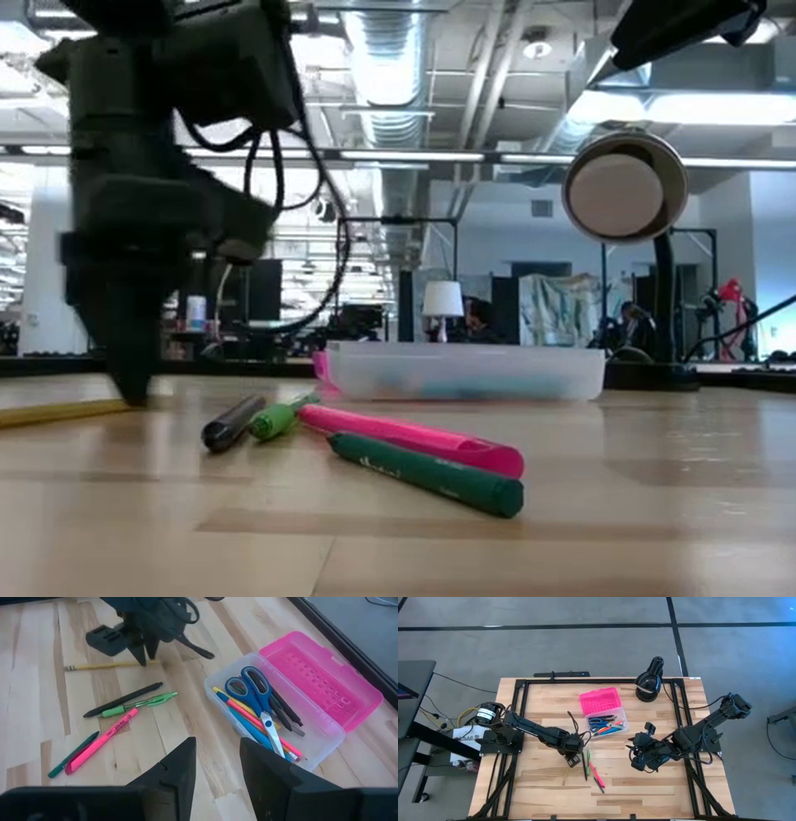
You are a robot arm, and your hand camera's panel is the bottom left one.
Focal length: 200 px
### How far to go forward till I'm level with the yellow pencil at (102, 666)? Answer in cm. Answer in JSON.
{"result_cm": 30.1}

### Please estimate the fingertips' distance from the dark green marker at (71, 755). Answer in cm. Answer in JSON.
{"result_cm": 28.4}

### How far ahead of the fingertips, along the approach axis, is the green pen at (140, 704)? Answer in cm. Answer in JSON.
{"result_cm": 24.0}

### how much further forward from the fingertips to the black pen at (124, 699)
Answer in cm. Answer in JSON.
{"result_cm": 24.3}

